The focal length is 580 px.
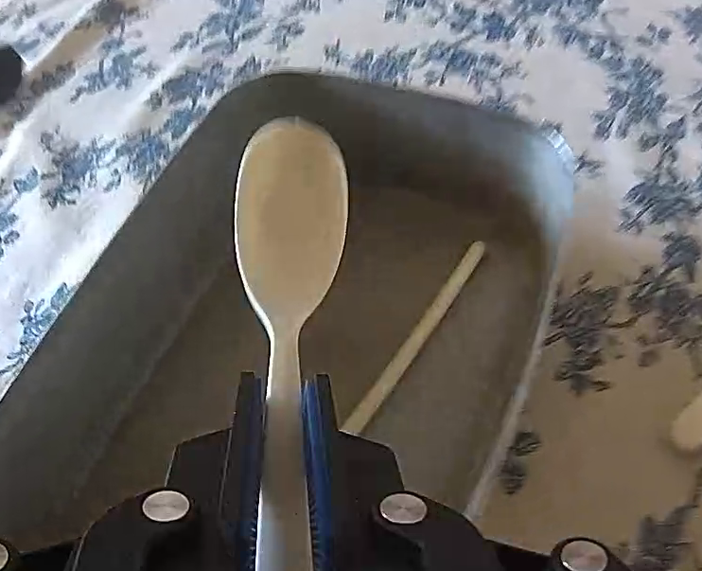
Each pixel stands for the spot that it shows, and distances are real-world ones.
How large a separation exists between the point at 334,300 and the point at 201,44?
0.191m

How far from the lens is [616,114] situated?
250 mm

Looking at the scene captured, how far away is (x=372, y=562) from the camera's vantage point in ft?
0.246

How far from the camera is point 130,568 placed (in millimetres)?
64

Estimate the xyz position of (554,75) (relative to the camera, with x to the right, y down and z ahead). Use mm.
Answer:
(105, -103, 267)

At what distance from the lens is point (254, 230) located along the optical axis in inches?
6.24

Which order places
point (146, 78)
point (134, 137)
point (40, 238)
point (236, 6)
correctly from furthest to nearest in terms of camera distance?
point (236, 6) → point (146, 78) → point (134, 137) → point (40, 238)

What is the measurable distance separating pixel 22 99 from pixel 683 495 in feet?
1.250

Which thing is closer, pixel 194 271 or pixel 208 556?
pixel 208 556

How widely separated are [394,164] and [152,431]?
0.425 ft

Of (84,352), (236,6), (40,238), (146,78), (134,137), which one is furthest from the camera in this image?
(236,6)

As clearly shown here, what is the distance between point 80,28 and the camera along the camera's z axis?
32.8cm

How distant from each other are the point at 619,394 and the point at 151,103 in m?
0.254

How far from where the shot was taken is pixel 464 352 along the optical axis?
19.2 cm

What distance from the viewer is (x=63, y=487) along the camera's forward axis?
0.533ft

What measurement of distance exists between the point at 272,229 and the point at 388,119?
6.9 cm

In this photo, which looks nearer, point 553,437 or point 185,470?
point 185,470

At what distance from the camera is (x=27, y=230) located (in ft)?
0.787

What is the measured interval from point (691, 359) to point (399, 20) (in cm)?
23.0

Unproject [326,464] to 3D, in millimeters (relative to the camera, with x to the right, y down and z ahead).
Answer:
(-4, 30, 94)

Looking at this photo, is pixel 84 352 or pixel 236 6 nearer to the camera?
pixel 84 352

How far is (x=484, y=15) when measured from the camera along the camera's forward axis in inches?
11.76

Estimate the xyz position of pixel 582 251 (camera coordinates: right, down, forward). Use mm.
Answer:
(89, -12, 212)
